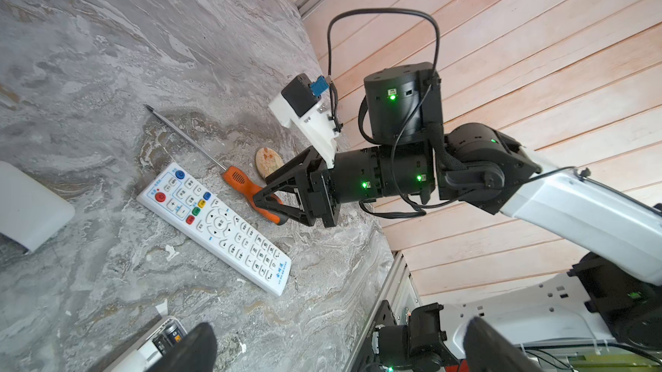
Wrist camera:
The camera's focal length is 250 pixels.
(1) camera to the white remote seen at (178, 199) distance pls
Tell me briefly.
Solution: Roughly 25.1 cm from the viewpoint.
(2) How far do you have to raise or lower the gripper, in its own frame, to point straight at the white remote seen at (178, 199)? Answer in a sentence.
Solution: Go 3.3 cm down.
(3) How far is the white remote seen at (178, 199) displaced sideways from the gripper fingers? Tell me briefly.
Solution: Something like 15.5 cm to the left.
